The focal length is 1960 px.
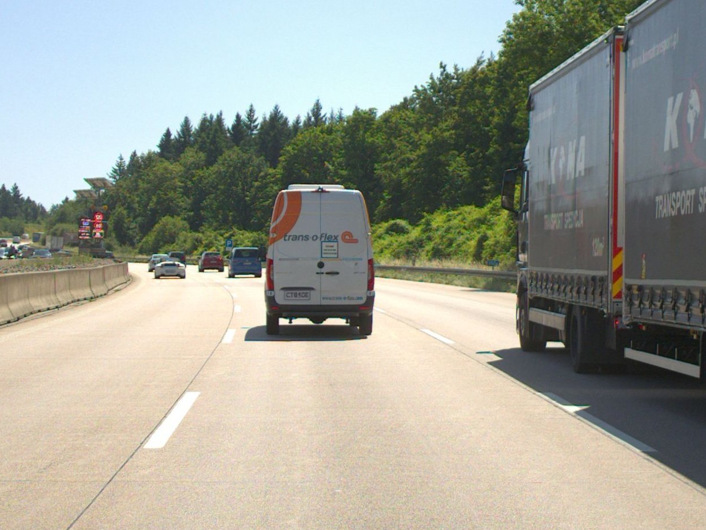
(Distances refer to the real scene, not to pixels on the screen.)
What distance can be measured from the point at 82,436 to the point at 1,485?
137 inches

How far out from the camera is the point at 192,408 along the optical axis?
19.4 meters

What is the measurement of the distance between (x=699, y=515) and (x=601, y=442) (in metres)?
4.44

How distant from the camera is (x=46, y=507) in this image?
11.8 metres

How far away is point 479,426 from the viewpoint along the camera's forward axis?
17.8 metres

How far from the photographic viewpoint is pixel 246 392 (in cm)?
2172

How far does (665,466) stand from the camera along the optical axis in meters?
14.5

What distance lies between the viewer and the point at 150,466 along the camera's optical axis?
46.5ft

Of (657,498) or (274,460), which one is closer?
(657,498)

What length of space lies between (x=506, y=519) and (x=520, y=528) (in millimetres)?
457

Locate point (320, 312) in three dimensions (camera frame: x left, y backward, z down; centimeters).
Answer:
(54, -3314, 80)

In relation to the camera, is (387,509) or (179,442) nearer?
(387,509)

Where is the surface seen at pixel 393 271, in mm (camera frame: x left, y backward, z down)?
(-689, -33377, 112)

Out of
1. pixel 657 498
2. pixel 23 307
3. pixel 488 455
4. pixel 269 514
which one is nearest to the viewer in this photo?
pixel 269 514

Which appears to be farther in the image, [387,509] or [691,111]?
[691,111]

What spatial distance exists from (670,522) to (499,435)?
5.43 meters

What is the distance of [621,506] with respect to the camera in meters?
12.2

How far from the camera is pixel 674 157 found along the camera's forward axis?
19057 millimetres

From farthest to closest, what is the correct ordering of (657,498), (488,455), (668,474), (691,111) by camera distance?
1. (691,111)
2. (488,455)
3. (668,474)
4. (657,498)

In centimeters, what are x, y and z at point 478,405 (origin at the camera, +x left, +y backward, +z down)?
(-128, -1996, 142)

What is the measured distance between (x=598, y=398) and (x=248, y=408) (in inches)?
155

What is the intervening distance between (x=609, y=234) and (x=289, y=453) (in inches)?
259

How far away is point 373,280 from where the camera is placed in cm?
3322
